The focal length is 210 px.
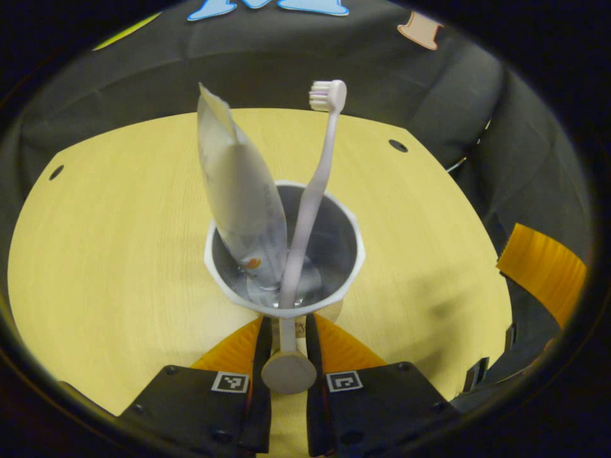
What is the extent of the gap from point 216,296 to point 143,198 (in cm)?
19.0

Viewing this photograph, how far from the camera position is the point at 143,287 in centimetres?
16.1

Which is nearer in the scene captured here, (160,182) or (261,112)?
(160,182)

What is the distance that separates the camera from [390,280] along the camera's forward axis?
0.235 meters

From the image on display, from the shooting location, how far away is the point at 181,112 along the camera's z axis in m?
0.374

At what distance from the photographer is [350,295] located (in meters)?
0.215

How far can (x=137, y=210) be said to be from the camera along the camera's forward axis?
0.205m

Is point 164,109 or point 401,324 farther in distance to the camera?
point 164,109

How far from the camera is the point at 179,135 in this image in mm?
305

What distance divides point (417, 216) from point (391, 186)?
76 millimetres

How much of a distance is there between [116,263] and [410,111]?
79.1 cm

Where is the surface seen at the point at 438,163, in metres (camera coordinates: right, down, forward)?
(0.390, -0.219, 0.473)

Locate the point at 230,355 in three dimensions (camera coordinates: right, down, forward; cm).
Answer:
(-3.8, 7.7, 8.3)

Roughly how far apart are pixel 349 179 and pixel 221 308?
283 millimetres

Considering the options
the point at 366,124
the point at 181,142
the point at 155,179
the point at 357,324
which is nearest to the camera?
the point at 357,324

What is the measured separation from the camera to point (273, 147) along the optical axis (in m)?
0.329

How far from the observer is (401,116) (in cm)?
49.7
